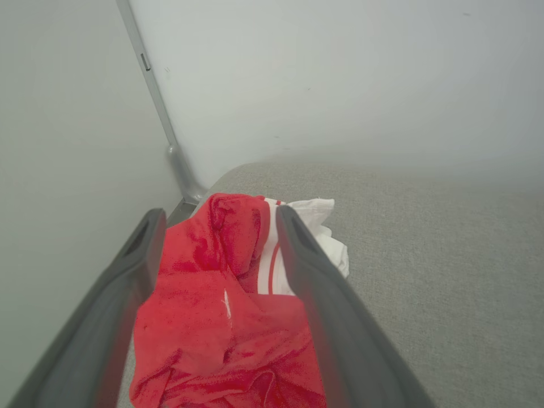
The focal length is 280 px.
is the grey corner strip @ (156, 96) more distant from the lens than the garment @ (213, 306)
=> Yes
